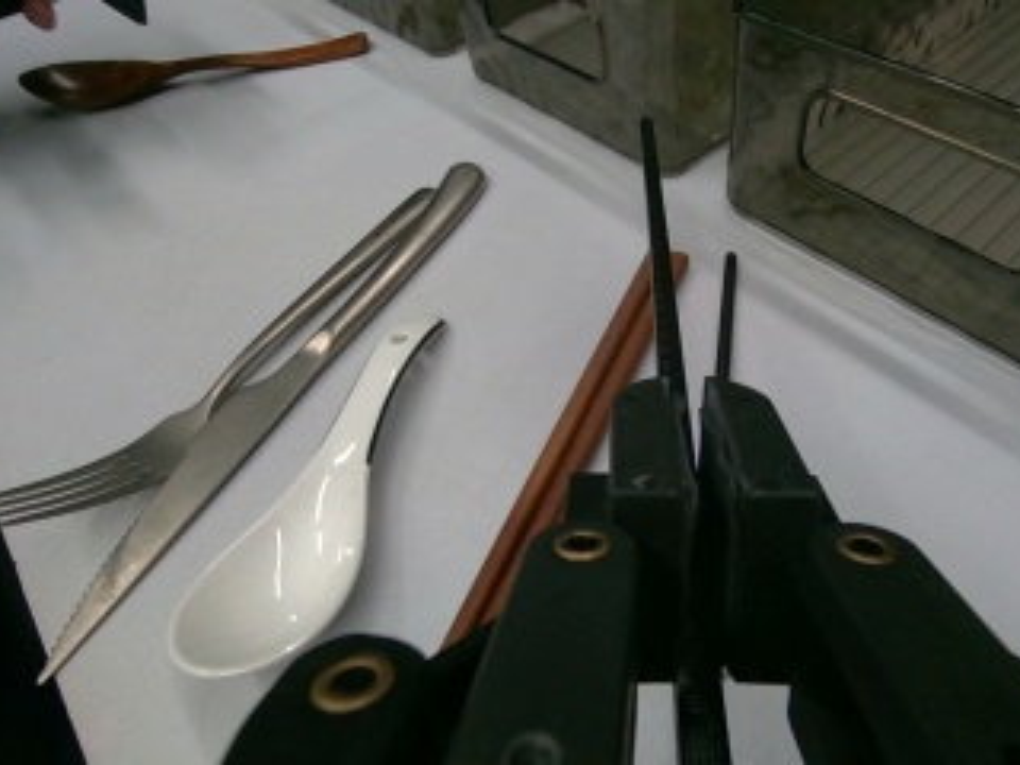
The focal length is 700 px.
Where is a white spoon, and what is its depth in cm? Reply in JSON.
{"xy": [269, 591], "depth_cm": 18.1}
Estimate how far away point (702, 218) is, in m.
0.274
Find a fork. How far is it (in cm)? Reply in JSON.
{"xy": [135, 470], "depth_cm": 21.8}
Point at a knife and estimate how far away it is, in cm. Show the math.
Location: (256, 406)
Edge pixels: (70, 617), (471, 167)
Size in pixels = sqrt((471 - 70)^2 + (617 - 167)^2) = 603 px
True size: about 21.1 cm
Distance = focal length * true size / size in pixels = 700 * 21.1 / 603 = 24.5 cm
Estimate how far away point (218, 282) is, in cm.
28.1
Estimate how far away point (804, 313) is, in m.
0.239
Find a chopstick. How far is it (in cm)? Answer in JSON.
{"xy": [623, 345], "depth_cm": 23.5}
